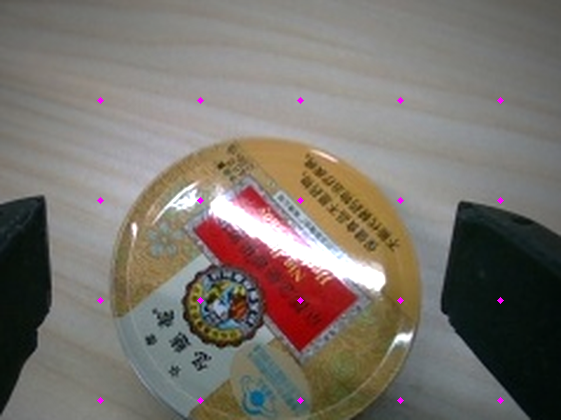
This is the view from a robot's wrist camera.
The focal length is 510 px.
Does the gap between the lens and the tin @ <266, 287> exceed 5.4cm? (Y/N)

Y

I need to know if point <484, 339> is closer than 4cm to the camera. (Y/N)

N

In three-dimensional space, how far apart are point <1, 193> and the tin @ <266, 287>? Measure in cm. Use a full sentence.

The distance from point <1, 193> to the tin @ <266, 287> is 8.6cm.

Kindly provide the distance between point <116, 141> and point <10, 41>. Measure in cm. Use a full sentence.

The vector from point <116, 141> to point <10, 41> has a length of 5.7cm.

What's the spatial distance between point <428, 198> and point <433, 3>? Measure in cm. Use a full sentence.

From point <428, 198> to point <433, 3> it is 7.4cm.

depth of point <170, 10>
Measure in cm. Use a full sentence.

Point <170, 10> is at a depth of 17.2cm.

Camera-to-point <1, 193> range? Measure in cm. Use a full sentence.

The z-distance from the camera to point <1, 193> is 14.0cm.

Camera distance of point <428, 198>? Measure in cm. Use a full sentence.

The distance from the camera to point <428, 198> is 15.5cm.

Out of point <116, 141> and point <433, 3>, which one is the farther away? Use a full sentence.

Between point <433, 3> and point <116, 141>, the one that lies farther from the camera is point <433, 3>.

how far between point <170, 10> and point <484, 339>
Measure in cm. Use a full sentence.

distance from point <170, 10> to point <484, 339> is roughly 14.1cm

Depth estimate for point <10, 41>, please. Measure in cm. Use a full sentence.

Looking through the camera, point <10, 41> is about 16.0cm away.

